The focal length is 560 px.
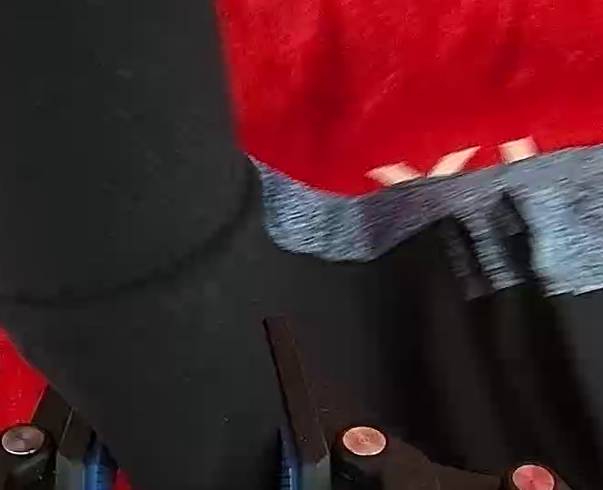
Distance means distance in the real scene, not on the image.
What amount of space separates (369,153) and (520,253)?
0.367 feet

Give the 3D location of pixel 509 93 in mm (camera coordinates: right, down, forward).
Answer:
(130, -88, 320)

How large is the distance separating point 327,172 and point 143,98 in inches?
10.37

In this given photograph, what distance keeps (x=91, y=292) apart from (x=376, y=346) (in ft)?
0.627

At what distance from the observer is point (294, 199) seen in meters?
0.288

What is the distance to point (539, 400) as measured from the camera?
0.668 ft

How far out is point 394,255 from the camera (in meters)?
0.263

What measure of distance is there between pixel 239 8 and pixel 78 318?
0.241 m

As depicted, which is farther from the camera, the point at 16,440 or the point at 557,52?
the point at 557,52

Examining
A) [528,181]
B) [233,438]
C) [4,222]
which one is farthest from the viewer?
[528,181]

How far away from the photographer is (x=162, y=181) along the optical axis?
5.8cm

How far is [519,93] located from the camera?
31.9 centimetres

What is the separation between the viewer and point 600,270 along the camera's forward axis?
230 millimetres

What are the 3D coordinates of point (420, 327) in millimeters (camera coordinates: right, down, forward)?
(52, 36, 240)

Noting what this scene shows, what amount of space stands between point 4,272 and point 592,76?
0.357m

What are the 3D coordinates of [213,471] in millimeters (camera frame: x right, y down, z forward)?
(-12, 35, 80)

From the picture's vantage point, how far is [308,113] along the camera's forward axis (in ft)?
1.035

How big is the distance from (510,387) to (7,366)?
0.221 metres

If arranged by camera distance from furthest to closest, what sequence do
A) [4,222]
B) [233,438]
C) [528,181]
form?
[528,181] > [233,438] > [4,222]

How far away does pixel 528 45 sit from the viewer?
0.302 meters

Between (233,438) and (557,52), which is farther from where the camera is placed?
(557,52)

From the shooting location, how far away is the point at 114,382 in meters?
0.066

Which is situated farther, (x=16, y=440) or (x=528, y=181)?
(x=528, y=181)
